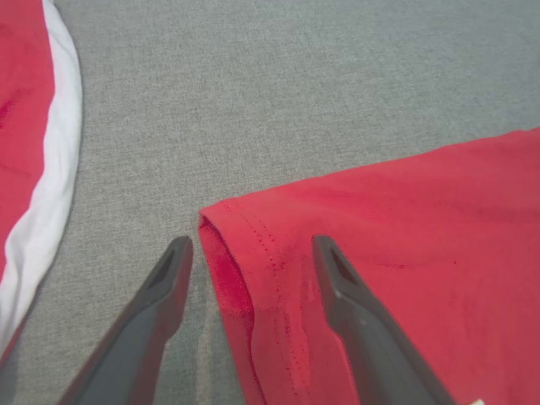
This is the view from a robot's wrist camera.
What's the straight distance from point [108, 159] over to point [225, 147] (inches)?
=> 2.3in
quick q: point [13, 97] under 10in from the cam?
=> Yes
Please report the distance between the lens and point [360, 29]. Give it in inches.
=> 8.5in
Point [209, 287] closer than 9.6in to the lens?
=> Yes
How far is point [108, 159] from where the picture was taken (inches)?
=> 5.8in
